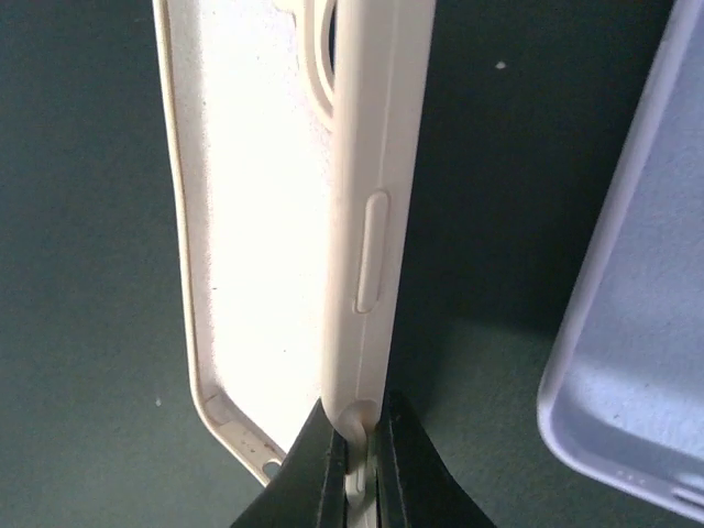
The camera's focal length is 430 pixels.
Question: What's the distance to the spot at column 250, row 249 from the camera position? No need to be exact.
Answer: 5in

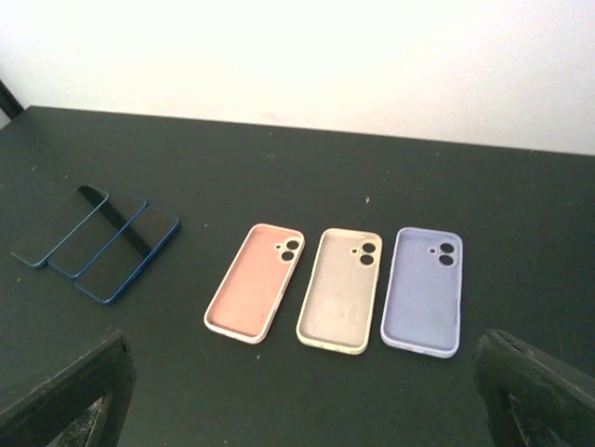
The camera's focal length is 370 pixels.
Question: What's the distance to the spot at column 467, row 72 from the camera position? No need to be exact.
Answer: 18in

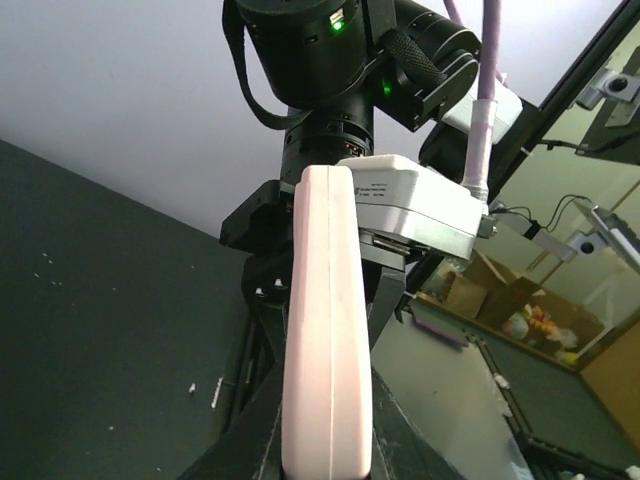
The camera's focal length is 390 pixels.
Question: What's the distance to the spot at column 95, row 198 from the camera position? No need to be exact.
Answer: 26in

